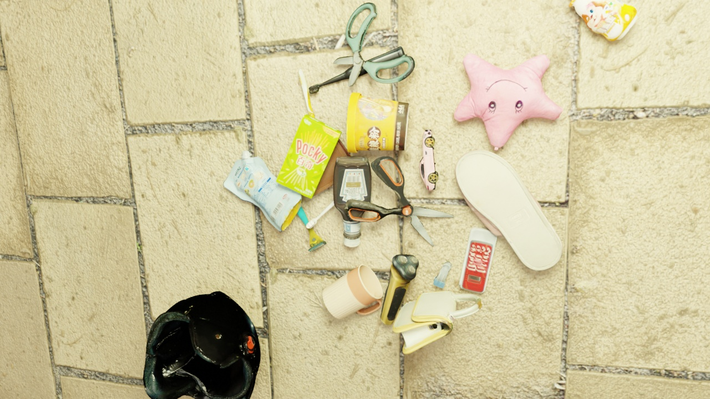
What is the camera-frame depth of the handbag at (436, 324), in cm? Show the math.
Opposite edges: (395, 332), (471, 294)
True size across the line of sight ≈ 17.1 cm
Size in the image = sqrt((471 - 395)^2 + (332 - 294)^2) = 85 px
Focal length ≈ 510 px
Depth = focal length * true size / size in the image = 510 * 17.1 / 85 = 102.6 cm
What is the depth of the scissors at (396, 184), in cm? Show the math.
Opposite edges: (372, 161), (451, 217)
True size across the line of sight ≈ 19.7 cm
Size in the image = sqrt((451 - 372)^2 + (217 - 161)^2) = 97 px
Depth = focal length * true size / size in the image = 510 * 19.7 / 97 = 103.6 cm
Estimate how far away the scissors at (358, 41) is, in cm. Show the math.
Opposite edges: (352, 12), (401, 81)
True size across the line of sight ≈ 16.4 cm
Size in the image = sqrt((401 - 352)^2 + (81 - 12)^2) = 85 px
Depth = focal length * true size / size in the image = 510 * 16.4 / 85 = 98.4 cm
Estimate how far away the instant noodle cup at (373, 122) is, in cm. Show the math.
Opposite edges: (346, 122), (407, 122)
True size across the line of sight ≈ 11.9 cm
Size in the image = 407 - 346 = 61 px
Depth = focal length * true size / size in the image = 510 * 11.9 / 61 = 99.5 cm
